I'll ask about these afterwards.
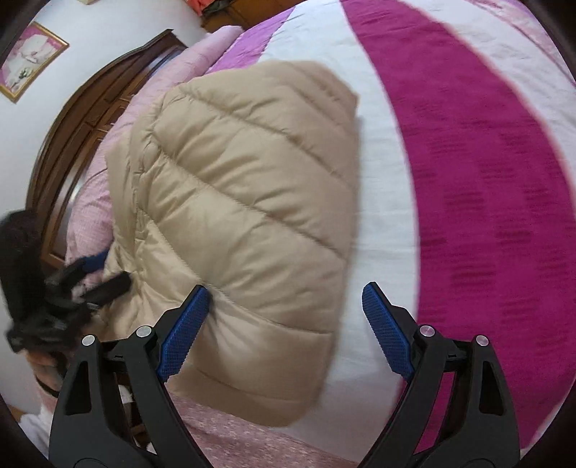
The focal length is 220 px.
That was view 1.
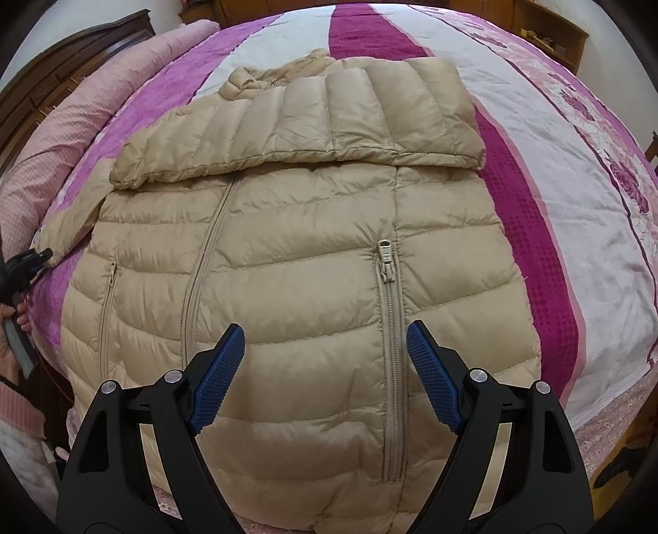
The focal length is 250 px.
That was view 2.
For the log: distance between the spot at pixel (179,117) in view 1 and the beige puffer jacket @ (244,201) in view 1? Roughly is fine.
My estimate is 0.08 m.
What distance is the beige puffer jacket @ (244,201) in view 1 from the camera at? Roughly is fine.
The beige puffer jacket @ (244,201) in view 1 sits about 0.12 m away.
